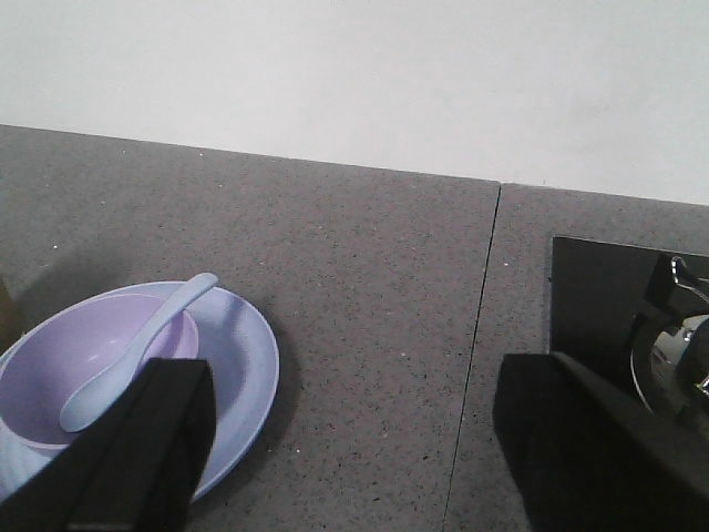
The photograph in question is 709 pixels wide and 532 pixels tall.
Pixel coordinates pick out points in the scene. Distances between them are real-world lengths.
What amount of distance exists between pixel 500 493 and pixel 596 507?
0.313 metres

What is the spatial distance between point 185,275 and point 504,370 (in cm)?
47.9

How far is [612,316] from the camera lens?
1.561 ft

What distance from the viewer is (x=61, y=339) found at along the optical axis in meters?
0.426

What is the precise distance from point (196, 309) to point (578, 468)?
434 mm

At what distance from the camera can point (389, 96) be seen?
64.1 centimetres

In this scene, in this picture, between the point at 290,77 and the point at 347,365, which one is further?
the point at 290,77

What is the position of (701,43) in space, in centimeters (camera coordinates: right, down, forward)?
(32.8, -19.3, 52.0)

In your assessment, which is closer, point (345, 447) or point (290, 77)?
point (345, 447)

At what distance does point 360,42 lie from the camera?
614 millimetres

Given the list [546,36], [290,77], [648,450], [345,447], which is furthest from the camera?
[290,77]

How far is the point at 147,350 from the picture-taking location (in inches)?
17.43

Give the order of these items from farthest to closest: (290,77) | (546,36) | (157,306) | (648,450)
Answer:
(290,77) > (546,36) > (157,306) > (648,450)

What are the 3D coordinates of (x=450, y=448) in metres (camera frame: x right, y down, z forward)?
(0.068, 0.141, 0.387)

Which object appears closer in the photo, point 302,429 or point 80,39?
point 302,429

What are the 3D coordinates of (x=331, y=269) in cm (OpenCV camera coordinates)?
(-2.2, 2.2, 54.6)

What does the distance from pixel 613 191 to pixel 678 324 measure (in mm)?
221

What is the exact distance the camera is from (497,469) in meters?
0.376

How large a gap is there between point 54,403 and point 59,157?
452 mm

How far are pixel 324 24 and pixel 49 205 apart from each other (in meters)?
0.389

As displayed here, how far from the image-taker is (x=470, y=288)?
51.7cm

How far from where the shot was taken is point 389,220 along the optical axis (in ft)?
2.003

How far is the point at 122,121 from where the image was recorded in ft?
2.563
